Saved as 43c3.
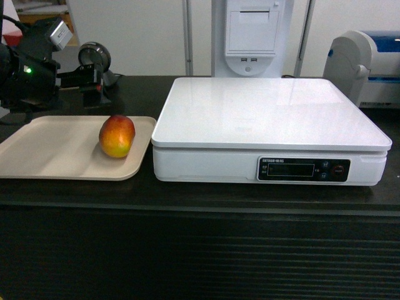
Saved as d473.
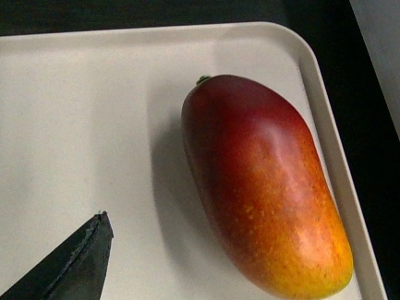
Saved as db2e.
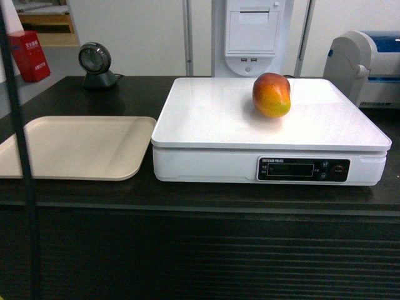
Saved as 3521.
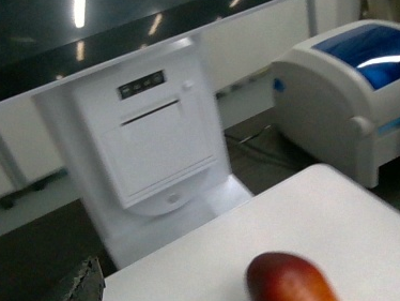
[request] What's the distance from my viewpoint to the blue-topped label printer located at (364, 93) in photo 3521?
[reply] I'd say 20.6 inches.
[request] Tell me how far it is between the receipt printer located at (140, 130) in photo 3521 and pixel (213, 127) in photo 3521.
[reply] Looks like 3.4 inches.
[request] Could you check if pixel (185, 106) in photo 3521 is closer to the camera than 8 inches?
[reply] No
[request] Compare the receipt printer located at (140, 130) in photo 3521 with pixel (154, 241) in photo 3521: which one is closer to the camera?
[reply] Should be the receipt printer located at (140, 130) in photo 3521.
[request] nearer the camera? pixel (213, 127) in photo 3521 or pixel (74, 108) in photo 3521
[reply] Closer: pixel (74, 108) in photo 3521
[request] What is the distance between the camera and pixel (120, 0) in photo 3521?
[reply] Close to 14.3 inches.
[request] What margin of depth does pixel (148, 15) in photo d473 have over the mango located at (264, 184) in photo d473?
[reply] Close to 4.0 inches.
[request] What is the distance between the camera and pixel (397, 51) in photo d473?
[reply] It's 8.0 inches away.
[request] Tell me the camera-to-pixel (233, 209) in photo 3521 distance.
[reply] Close to 19.5 inches.
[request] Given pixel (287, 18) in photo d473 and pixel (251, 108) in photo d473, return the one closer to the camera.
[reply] I'd say pixel (251, 108) in photo d473.
